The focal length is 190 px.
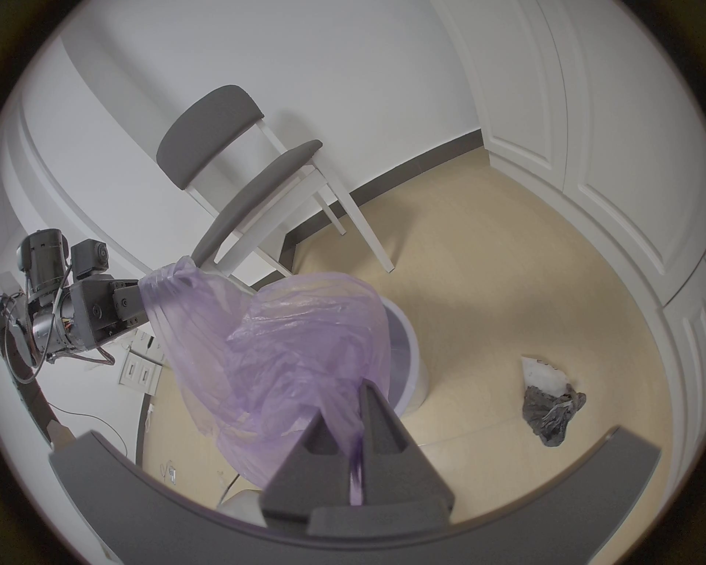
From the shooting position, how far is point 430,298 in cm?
49.3

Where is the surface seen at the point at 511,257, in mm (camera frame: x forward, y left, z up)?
(416, -434, 69)

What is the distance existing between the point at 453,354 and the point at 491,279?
221 mm

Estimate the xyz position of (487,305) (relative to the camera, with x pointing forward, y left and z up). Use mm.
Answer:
(398, -330, -54)

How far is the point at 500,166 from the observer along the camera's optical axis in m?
0.564

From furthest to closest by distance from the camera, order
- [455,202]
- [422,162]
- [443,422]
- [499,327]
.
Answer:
[422,162] → [455,202] → [499,327] → [443,422]

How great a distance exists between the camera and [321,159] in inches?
13.79

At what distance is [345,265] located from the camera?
29.88 inches

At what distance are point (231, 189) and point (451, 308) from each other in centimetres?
101.9

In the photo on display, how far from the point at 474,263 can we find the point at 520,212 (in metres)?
0.261

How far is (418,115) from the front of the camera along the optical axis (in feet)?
2.104

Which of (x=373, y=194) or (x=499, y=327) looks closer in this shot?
(x=499, y=327)

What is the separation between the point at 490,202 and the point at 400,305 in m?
0.493

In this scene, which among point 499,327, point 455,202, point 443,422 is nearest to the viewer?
point 443,422

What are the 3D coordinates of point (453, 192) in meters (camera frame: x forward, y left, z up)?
(0.662, -0.410, 0.362)

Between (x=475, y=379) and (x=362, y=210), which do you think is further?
(x=362, y=210)

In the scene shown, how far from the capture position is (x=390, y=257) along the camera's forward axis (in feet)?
2.143

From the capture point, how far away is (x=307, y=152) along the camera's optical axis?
0.314 meters

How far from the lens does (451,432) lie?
296mm

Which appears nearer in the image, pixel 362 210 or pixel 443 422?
pixel 443 422

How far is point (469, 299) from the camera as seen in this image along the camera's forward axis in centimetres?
43.1

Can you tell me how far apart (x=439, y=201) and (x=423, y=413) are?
28.39 inches

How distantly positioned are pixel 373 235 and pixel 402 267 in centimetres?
15.7
